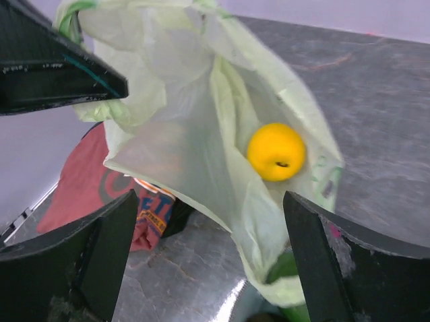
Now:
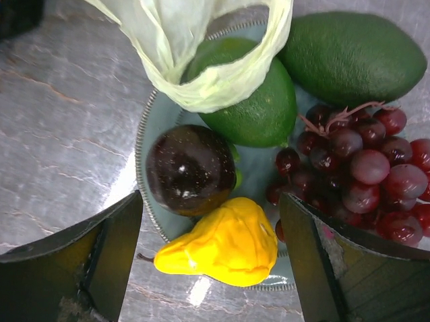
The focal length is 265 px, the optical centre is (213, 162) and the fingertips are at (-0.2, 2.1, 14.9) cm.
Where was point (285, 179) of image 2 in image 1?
out of view
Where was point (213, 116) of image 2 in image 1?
[288, 311]
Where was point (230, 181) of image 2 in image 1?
out of view
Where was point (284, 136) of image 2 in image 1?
out of view
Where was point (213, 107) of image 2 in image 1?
[286, 304]
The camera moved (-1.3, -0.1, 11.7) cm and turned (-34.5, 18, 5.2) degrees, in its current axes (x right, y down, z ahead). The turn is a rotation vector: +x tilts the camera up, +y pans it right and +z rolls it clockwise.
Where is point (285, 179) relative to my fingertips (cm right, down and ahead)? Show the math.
In image 1: out of view, so can't triangulate
Depth by eye ≈ 21.3 cm
Right of the camera = (x - centre x) * depth / focal length = (285 - 213) * 21.3 / 265 = 5.8 cm
Down from the camera = (y - centre y) * depth / focal length = (179 - 162) * 21.3 / 265 = 1.4 cm
From the fingertips = (right, down, depth) - fingertips = (5.8, 1.4, 21.3) - (-0.2, 2.1, 14.9) = (6.0, -0.7, 6.4) cm
Between the fingers? no
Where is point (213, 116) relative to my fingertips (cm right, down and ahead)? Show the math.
In image 1: (288, 311)
Lens distortion: small, but the parallax is too slight for a reliable depth
Depth by eye ≈ 17.1 cm
Right of the camera = (x - centre x) * depth / focal length = (213 - 213) * 17.1 / 265 = 0.0 cm
Down from the camera = (y - centre y) * depth / focal length = (116 - 162) * 17.1 / 265 = -3.0 cm
From the fingertips = (right, down, depth) - fingertips = (0.0, -3.0, 17.1) - (-0.2, 2.1, 14.9) = (0.2, -5.1, 2.2) cm
Between the fingers? no
